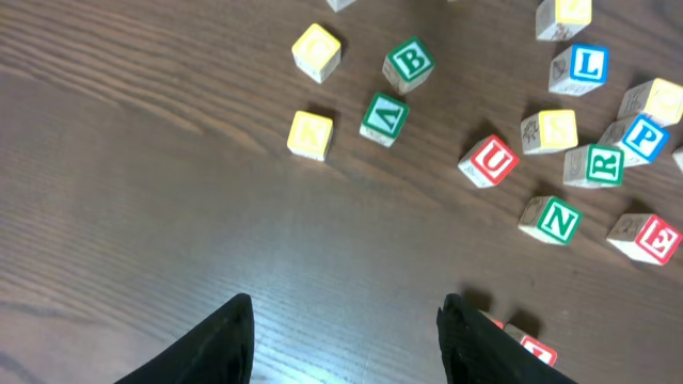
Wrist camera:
Tell me how wide the red-lettered block at x=487, y=164 is.
I'd estimate 38 mm.
Can you tell how far the blue-lettered block at x=580, y=68 is from the camera?
Depth: 279 mm.
